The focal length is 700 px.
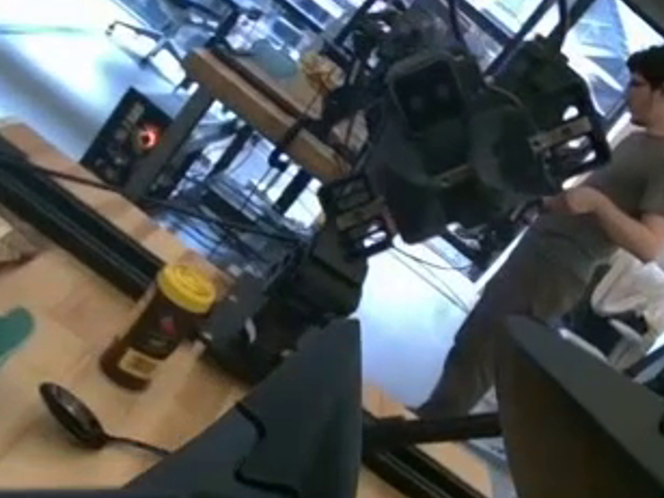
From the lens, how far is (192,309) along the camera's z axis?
0.58m

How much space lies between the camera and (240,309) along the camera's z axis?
2.482 ft

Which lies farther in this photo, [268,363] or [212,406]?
[268,363]

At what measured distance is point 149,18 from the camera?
4.19 metres

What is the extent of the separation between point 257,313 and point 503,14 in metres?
3.93

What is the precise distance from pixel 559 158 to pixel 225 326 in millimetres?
416

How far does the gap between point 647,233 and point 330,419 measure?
84.14 inches

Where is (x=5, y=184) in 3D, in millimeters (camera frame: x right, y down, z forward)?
(-323, -65, 710)

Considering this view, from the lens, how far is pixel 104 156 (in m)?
2.55

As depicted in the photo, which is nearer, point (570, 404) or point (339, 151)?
point (570, 404)

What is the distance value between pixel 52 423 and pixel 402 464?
39.0cm

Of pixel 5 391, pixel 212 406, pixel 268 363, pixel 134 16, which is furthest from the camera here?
pixel 134 16

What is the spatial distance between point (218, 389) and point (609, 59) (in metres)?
4.36

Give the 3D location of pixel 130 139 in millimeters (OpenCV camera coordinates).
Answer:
(-715, -395, 2532)

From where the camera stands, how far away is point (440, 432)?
72.6 centimetres

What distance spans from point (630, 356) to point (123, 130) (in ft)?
8.52

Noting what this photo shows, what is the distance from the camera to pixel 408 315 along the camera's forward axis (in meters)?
3.61

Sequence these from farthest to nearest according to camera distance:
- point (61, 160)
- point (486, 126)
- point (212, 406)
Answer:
point (61, 160) > point (212, 406) > point (486, 126)

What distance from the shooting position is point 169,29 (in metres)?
4.19

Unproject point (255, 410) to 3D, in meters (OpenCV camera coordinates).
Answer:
(-0.008, 0.017, 0.074)

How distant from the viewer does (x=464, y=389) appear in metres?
2.31

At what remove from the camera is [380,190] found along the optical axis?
448mm

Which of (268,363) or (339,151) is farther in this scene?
(339,151)
